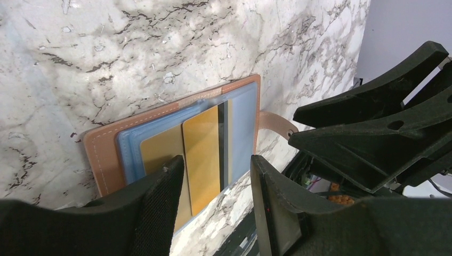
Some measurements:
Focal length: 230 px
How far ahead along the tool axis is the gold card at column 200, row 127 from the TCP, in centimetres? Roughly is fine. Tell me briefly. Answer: Looks like 3 cm.
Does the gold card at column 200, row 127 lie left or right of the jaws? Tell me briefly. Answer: Left for the gold card at column 200, row 127.
